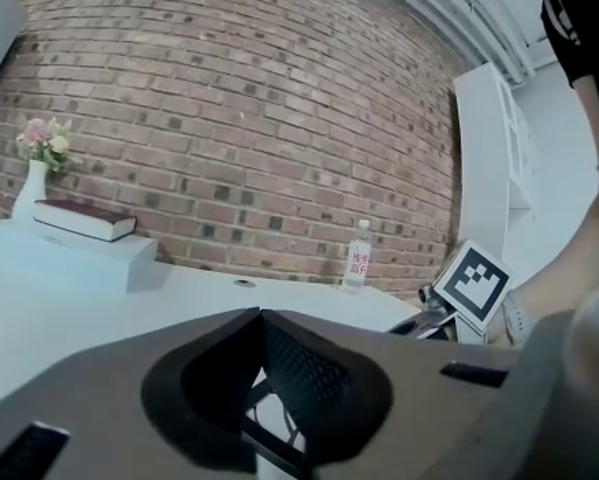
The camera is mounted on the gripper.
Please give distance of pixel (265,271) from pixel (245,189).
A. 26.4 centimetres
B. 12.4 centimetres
A
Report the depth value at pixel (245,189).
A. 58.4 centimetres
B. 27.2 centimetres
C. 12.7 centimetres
A
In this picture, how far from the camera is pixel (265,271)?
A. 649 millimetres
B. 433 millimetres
A
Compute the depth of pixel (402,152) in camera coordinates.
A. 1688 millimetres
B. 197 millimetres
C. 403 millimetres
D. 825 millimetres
D
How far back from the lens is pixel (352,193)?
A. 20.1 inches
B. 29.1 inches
B
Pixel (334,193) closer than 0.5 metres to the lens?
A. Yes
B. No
B
